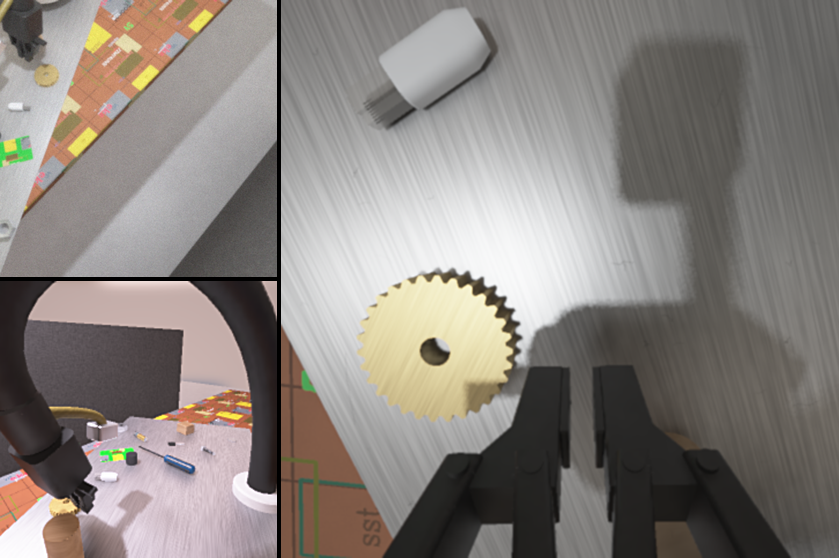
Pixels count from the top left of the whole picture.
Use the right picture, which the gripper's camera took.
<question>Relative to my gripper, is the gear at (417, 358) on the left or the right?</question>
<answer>left</answer>
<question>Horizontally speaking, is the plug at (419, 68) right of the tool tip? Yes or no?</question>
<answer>No.</answer>
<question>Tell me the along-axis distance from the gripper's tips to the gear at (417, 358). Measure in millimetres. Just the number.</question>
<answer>19</answer>
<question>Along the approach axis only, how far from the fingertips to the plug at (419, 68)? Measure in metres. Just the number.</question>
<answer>0.048</answer>
